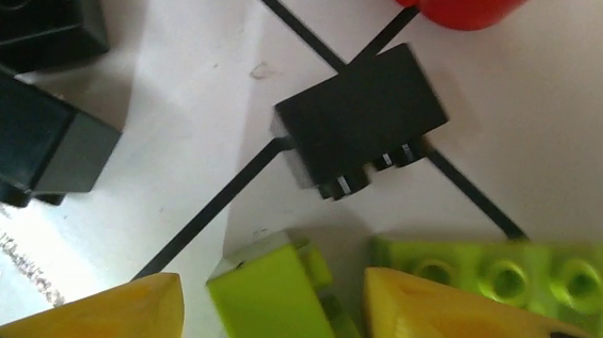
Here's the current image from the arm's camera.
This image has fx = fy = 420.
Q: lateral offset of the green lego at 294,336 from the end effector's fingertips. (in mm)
right 5 mm

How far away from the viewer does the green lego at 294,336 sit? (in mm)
roughly 84 mm

